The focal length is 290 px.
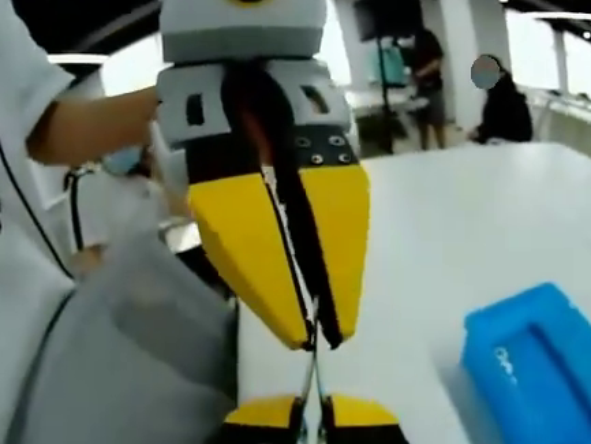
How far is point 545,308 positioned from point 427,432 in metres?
0.18

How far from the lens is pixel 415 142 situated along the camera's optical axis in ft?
7.59

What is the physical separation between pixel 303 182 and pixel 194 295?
282 millimetres

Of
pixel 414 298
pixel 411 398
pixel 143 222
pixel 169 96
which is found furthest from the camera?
pixel 143 222

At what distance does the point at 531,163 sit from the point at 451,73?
3.93 m

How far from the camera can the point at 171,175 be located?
0.315 ft

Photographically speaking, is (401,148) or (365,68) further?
(365,68)

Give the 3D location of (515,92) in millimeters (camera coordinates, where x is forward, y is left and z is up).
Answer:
(1310, -1361, 879)

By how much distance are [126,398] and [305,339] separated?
23.9 centimetres

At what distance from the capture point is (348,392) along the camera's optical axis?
22.5cm

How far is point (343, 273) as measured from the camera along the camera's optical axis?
76mm

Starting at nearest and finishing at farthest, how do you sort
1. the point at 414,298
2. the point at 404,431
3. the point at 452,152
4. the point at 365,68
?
the point at 404,431 → the point at 414,298 → the point at 452,152 → the point at 365,68

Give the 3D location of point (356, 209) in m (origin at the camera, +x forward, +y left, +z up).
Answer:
(0.085, -0.018, 0.004)

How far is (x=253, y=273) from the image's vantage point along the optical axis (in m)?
0.07

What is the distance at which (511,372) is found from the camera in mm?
187

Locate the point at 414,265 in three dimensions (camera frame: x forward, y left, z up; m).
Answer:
(0.360, -0.158, -0.056)

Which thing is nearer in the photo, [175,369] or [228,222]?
[228,222]

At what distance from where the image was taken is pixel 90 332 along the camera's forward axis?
0.20 meters

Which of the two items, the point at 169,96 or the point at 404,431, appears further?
the point at 404,431

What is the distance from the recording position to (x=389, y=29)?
1479mm

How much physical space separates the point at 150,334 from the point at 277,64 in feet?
0.90

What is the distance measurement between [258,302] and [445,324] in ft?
0.89

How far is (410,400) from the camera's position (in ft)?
0.66
